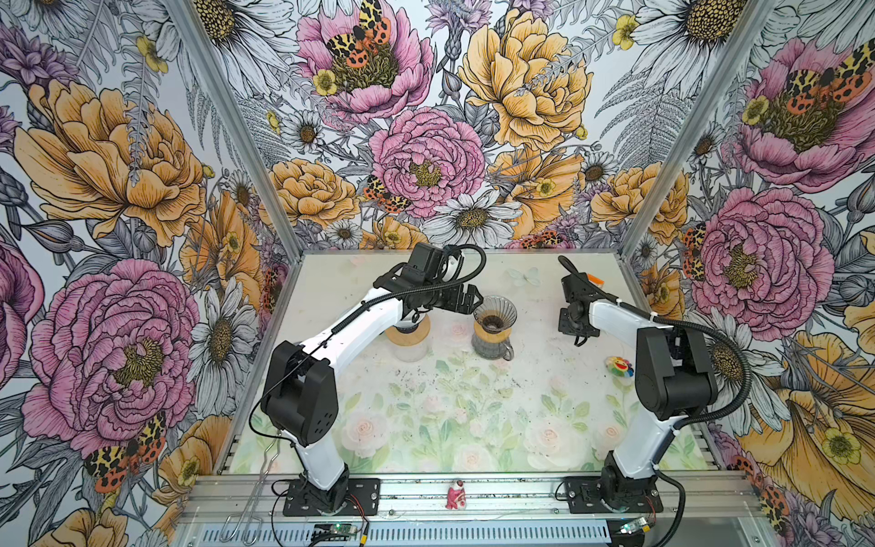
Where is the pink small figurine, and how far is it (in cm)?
(456, 496), 71.7 cm
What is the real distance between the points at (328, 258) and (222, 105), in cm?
53.9
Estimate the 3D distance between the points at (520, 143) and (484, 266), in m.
0.496
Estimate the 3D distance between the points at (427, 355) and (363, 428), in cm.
24.8
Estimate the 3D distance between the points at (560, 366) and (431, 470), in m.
0.438
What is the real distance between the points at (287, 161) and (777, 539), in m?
1.478
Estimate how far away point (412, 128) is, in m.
0.945
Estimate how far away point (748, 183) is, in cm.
77.1
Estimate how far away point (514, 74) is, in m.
0.846
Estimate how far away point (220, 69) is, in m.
0.818
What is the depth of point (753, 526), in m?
0.726
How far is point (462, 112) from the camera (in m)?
0.911
